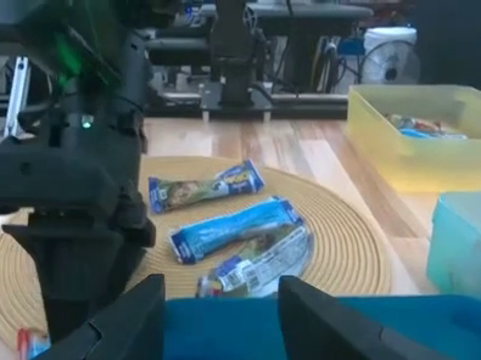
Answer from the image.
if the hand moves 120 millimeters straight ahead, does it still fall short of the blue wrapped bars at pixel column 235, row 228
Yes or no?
Yes
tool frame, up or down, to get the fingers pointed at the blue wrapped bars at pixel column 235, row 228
Down
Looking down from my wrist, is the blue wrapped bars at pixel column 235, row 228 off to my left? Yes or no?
No
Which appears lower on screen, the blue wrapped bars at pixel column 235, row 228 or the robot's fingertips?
The robot's fingertips
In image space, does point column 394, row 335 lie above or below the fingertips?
Below
